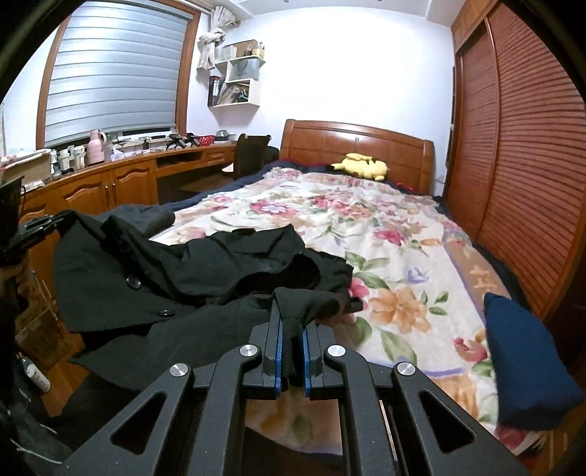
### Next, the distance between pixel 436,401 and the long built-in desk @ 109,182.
1.425 m

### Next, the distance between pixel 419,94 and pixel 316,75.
0.896 m

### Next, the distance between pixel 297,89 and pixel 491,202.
1.777 m

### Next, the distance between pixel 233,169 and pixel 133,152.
0.836 m

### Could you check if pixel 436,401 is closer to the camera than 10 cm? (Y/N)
Y

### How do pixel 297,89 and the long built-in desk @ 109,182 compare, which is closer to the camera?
the long built-in desk @ 109,182

